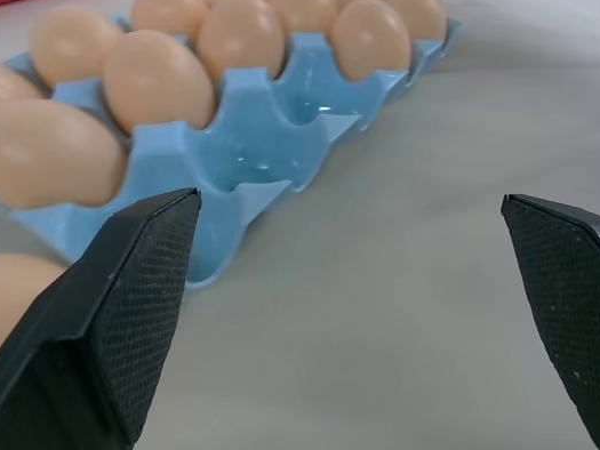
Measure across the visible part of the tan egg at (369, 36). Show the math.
Physical span ≈ 3.9 cm
Edges: (332, 46), (406, 28)
Span in pixels = √((406 − 332)² + (46 − 28)²) = 76 px
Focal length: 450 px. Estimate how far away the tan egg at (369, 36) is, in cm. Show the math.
Depth = focal length × physical span / span in pixels = 450 × 3.9 / 76 = 23.1 cm
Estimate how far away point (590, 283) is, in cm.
7.1
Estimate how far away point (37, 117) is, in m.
0.144
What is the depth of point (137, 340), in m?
0.068
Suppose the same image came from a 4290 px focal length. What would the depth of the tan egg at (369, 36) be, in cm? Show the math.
Depth = focal length × physical span / span in pixels = 4290 × 3.9 / 76 = 220.1 cm
